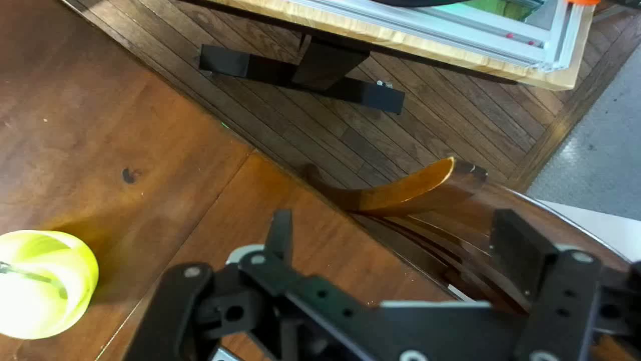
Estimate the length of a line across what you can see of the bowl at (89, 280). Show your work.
Physical size ≈ 11.0 cm
Edges: (49, 230), (49, 337)
Size in the image = 337 - 230 = 107 px
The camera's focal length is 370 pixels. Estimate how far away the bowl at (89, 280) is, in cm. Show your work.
Distance = focal length · physical size / size in the image = 370 · 11.0 / 107 = 38.0 cm
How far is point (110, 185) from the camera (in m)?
0.44
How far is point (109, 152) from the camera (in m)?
0.43
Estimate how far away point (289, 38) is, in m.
1.23
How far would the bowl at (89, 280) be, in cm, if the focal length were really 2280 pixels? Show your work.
Distance = focal length · physical size / size in the image = 2280 · 11.0 / 107 = 234.4 cm
